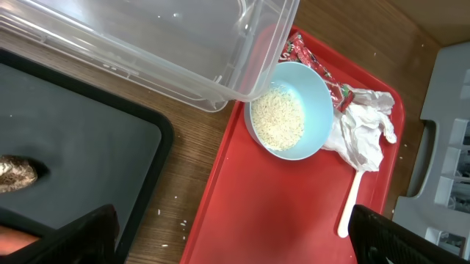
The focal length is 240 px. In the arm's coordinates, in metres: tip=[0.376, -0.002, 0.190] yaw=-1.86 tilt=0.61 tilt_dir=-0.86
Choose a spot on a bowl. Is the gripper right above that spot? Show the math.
Bowl: at (294, 75)
Going straight down, the gripper lands at: (174, 167)
Gap right in the picture: about 0.146 m
Gap up in the picture: about 0.117 m
Picture right, in the arm's axes = (cos(yaw), sin(yaw)) = (cos(-1.86), sin(-1.86)) = (-0.285, -0.958)
Picture up, in the arm's axes = (-sin(yaw), cos(yaw)) = (0.958, -0.285)
Move = gap right * picture right + gap up * picture up = 0.146 * (-0.285, -0.958) + 0.117 * (0.958, -0.285) = (0.070, -0.173) m
Target = tip + move = (0.376, -0.002) + (0.070, -0.173) = (0.446, -0.175) m
Distance to move = sqrt(0.070^2 + (-0.173)^2) = 0.187 m
Lined up (within 0.02 m)? 0.187 >= 0.02, so no
